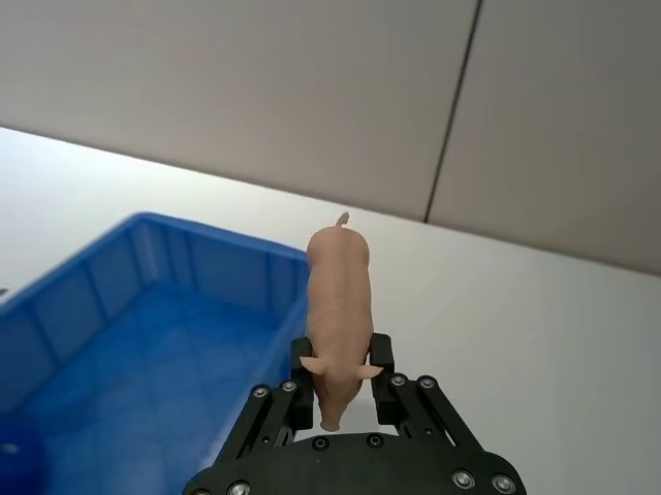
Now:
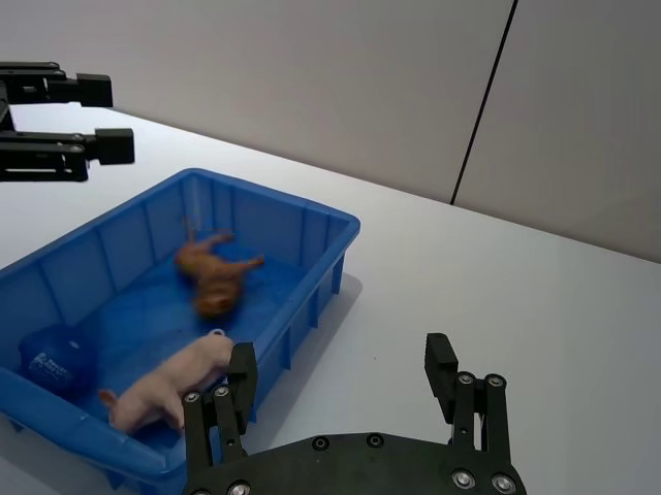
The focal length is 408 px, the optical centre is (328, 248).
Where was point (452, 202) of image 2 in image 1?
[426, 220]
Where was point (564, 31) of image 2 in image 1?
[528, 42]
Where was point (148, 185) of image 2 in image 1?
[97, 227]
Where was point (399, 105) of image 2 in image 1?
[363, 124]
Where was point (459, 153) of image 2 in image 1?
[429, 169]
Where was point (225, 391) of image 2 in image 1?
on the gripper
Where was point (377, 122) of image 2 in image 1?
[341, 141]
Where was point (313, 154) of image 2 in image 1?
[277, 177]
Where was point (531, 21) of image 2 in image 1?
[493, 32]
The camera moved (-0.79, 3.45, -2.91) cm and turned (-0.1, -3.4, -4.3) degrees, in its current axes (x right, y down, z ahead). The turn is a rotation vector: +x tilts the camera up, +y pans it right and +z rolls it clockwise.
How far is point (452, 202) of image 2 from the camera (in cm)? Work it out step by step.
Same point in image 1: (426, 220)
Lens distortion: small
Corrected for the turn = (426, 220) rotated by (0.1, 3.4, 4.3) degrees = (454, 227)
Disparity in y = 227 - 202 = 25 px
Pixels from centre = 227 - 248 = -21 px
Depth = (focal length * move down - pixels from centre * move ahead) / disparity = (408 * 3.45 - (-21) * (-2.91)) / 25 = (1407.6 - 61.11) / 25 = 1346.49 / 25 = 53.9 cm
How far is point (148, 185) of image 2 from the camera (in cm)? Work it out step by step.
Same point in image 1: (97, 227)
Lens distortion: small
Corrected for the turn = (97, 227) rotated by (0.1, 3.4, 4.3) degrees = (130, 211)
Disparity in y = 211 - 185 = 26 px
Pixels from centre = 211 - 248 = -37 px
Depth = (focal length * move down - pixels from centre * move ahead) / disparity = (408 * 3.45 - (-37) * (-2.91)) / 26 = (1407.6 - 107.67) / 26 = 1299.93 / 26 = 50.0 cm
